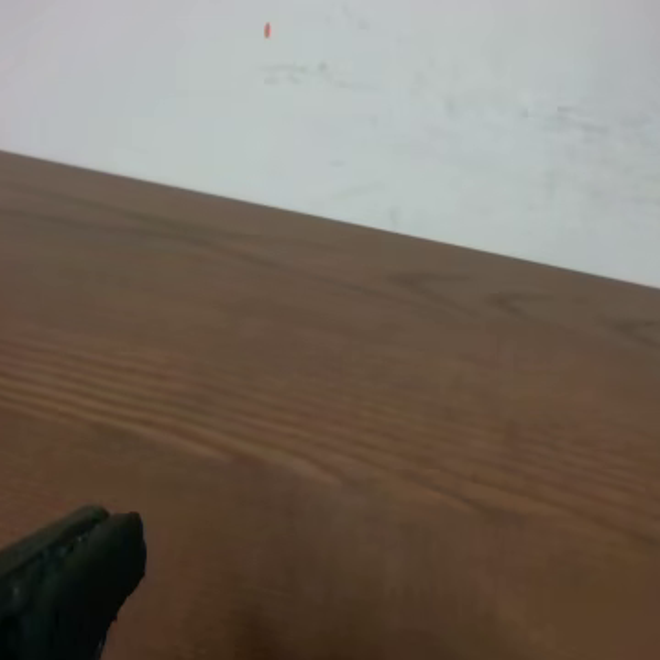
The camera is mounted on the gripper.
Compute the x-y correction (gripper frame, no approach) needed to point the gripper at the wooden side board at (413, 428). left: 1 millimeter / down: 153 millimeters
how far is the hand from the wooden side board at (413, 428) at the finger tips 292 millimeters
